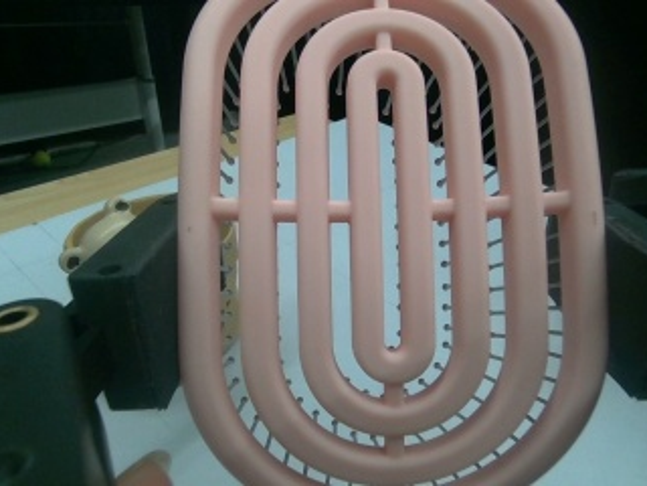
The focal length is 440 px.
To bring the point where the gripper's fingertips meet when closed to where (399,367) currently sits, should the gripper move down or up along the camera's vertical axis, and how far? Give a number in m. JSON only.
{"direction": "down", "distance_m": 0.025}

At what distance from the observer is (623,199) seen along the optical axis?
11.44 inches

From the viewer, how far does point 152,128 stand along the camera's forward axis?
5.694ft

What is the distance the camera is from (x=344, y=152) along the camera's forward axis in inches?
19.95

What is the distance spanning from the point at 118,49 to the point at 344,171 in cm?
149.7

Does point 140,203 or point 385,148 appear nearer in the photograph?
point 140,203

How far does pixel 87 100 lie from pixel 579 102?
72.99 inches

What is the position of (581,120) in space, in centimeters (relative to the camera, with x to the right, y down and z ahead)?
(4.2, -2.0, 6.8)

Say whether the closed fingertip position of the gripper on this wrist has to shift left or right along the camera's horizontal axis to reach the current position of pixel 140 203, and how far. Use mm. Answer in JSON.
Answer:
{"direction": "left", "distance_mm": 113}

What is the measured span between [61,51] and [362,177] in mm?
1797

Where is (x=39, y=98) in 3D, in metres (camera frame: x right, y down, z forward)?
(-0.941, -0.481, 1.537)

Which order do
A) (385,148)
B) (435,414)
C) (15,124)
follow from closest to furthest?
1. (435,414)
2. (385,148)
3. (15,124)

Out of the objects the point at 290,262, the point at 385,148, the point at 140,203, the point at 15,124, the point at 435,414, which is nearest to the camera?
the point at 435,414

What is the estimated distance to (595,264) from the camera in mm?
68

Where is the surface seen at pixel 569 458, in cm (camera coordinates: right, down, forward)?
(12.6, 11.1, 21.4)

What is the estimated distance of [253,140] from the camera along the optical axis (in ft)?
0.241

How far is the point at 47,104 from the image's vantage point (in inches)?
61.34

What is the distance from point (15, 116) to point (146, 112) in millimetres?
400

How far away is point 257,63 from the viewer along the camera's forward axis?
7.6cm

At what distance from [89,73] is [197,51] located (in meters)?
1.803

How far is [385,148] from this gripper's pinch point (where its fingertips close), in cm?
43.8

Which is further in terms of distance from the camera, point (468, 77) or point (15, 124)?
point (15, 124)

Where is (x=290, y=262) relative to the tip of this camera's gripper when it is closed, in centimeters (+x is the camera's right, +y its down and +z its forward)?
(-3.9, 1.9, 23.3)

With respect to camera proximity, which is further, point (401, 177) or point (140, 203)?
point (140, 203)

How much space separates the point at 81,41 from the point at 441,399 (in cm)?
183.1

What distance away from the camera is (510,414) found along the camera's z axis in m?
0.069

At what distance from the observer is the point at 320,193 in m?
0.074
